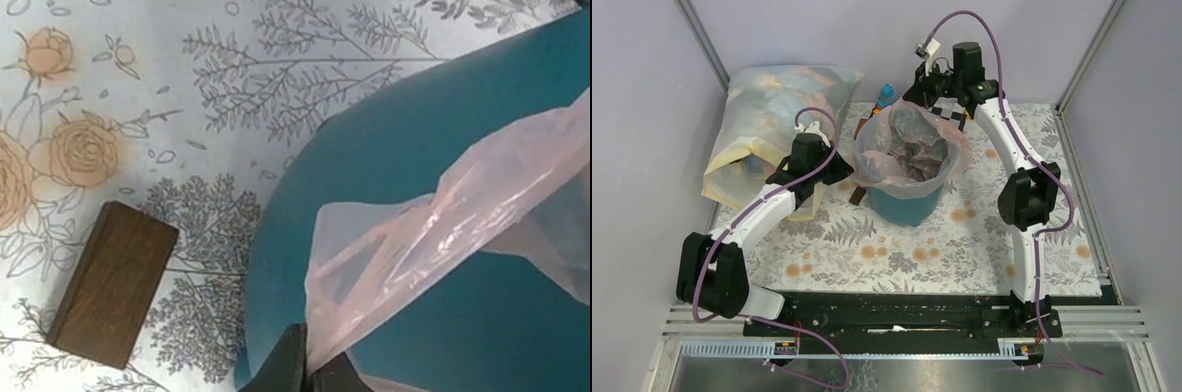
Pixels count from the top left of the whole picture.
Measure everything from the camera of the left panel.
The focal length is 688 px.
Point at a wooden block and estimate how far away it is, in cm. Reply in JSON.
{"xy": [110, 284], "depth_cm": 26.2}
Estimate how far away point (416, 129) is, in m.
0.219
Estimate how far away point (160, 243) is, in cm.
27.2
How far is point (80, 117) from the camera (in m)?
0.269
